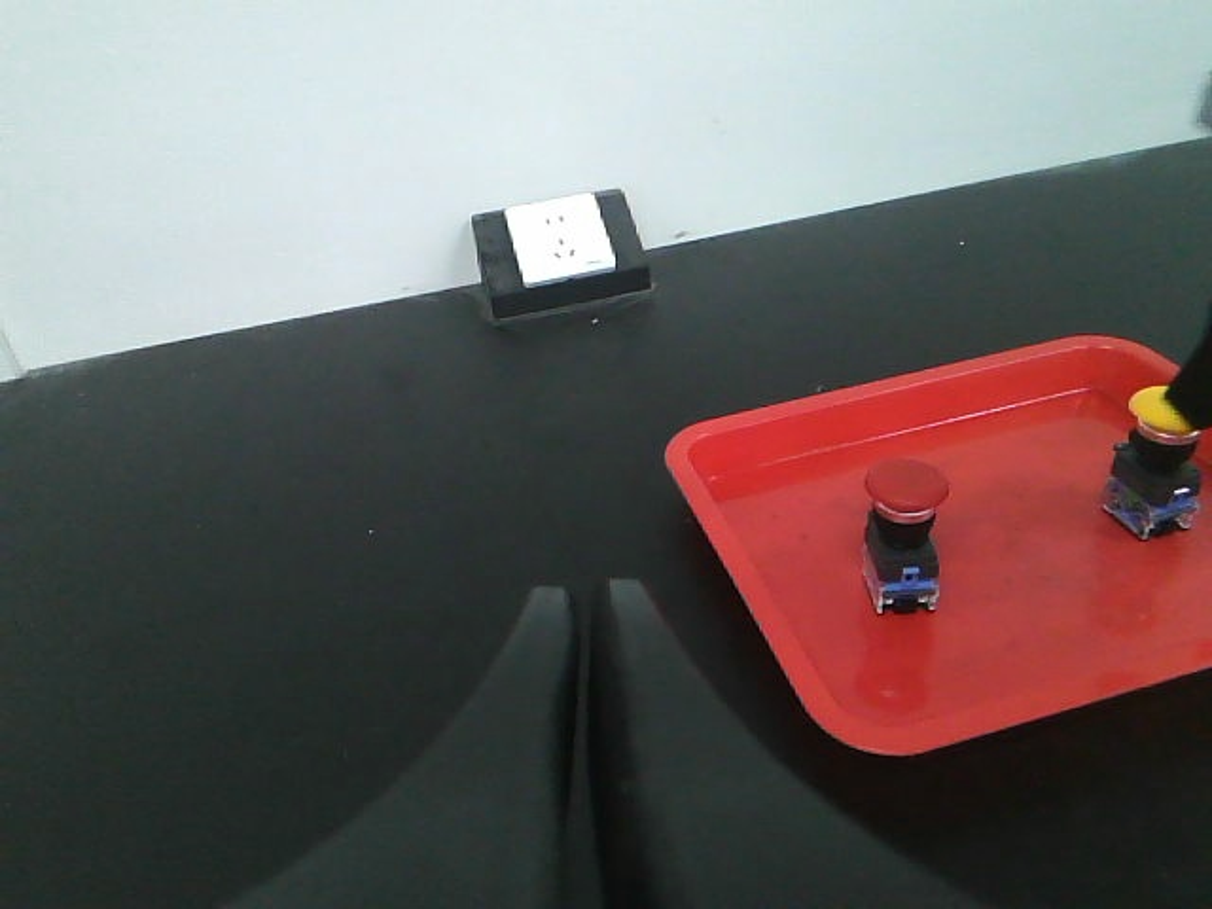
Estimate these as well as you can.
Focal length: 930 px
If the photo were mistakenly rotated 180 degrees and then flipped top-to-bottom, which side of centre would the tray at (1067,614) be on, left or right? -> Left.
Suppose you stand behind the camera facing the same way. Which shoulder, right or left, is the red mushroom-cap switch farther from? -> Left.
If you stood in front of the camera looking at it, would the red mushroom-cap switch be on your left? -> Yes.
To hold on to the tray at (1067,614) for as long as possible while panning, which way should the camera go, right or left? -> Right.
